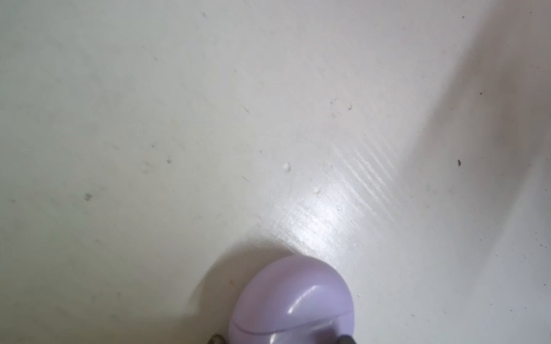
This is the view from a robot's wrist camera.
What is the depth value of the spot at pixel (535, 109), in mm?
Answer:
189
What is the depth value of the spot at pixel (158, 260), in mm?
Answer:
87
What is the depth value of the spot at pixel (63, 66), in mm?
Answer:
77
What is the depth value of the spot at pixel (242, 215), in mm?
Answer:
98
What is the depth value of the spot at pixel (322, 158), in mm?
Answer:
111
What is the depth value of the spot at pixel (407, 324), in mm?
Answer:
134
